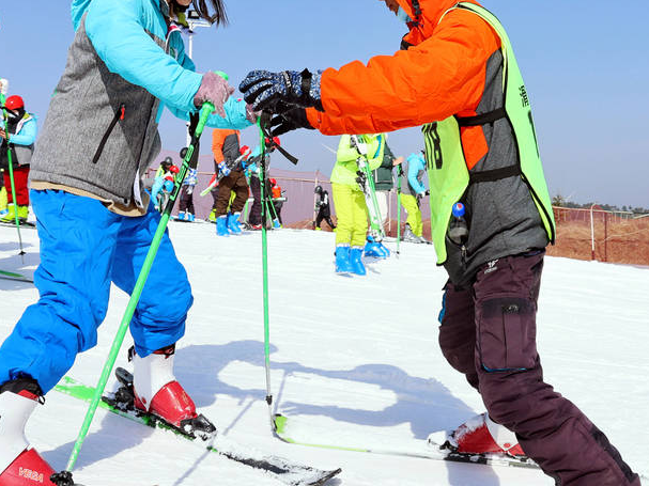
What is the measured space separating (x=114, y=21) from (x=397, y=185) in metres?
12.2

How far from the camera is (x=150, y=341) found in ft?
11.1

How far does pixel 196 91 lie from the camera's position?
8.16ft

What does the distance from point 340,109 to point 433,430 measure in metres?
2.24

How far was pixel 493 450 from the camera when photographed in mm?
3586

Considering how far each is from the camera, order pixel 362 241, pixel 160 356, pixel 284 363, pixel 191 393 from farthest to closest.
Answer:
1. pixel 362 241
2. pixel 284 363
3. pixel 191 393
4. pixel 160 356

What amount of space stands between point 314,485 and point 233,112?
1.45 metres

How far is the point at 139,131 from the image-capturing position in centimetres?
293

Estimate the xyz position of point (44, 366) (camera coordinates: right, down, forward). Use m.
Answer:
(-0.91, 0.40, 2.41)

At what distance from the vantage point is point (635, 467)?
348 centimetres

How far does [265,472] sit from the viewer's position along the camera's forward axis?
10.0ft

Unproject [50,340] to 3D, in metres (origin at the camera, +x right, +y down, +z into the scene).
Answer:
(-0.91, 0.32, 2.45)

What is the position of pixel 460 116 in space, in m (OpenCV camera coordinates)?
(0.44, -0.42, 2.55)

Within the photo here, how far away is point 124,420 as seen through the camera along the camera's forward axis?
3.63 metres

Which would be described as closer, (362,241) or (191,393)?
(191,393)

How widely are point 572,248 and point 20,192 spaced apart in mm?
18993

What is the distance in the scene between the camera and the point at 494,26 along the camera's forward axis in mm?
2530

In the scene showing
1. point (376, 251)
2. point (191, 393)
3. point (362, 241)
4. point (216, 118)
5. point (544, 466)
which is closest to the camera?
point (544, 466)

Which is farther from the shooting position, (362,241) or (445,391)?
(362,241)

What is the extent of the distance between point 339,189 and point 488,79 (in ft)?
24.2

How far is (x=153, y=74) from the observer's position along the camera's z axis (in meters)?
2.50

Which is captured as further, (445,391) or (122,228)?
(445,391)

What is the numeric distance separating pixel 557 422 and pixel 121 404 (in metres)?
2.18
